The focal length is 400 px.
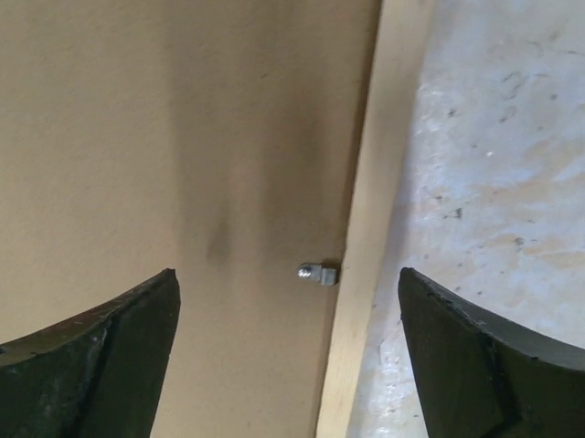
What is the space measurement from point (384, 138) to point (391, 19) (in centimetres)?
4.0

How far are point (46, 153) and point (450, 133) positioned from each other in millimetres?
162

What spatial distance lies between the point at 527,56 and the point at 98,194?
0.174 meters

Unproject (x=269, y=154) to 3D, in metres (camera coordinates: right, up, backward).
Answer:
(-0.009, 0.025, -0.156)

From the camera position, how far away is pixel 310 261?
0.173m

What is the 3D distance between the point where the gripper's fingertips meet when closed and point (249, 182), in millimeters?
42

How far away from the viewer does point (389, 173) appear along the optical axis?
0.502ft

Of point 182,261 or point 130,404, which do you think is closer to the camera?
point 130,404

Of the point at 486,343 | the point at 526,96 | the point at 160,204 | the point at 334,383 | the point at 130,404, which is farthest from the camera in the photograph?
the point at 334,383

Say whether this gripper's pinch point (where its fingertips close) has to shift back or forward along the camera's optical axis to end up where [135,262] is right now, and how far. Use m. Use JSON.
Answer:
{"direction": "forward", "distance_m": 0.032}

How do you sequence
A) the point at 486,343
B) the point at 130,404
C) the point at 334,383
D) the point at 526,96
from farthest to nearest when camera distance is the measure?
the point at 334,383
the point at 526,96
the point at 130,404
the point at 486,343

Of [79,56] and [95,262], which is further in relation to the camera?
[95,262]

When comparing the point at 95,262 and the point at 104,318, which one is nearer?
the point at 104,318

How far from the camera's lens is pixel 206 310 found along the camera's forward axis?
0.615ft

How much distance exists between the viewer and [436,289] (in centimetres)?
11.8

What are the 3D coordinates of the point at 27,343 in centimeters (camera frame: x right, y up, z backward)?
(-5.3, -2.5, -7.9)

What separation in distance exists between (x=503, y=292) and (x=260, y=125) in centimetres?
12.8

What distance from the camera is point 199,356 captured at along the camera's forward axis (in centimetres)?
20.0

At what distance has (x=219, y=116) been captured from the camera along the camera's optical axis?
15.2 cm

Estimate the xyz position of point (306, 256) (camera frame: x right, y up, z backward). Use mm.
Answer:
(6, -17, -172)

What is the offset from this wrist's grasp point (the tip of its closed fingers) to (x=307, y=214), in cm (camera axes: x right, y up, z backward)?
(0.7, 2.3, -1.6)

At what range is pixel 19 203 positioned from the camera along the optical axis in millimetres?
174

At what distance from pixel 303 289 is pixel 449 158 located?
3.30 inches

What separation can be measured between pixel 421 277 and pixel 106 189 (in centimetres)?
13.0

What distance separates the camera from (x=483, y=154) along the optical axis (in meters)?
0.150

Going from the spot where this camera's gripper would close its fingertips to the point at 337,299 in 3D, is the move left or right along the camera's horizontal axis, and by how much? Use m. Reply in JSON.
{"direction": "right", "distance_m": 0.022}

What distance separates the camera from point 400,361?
193mm
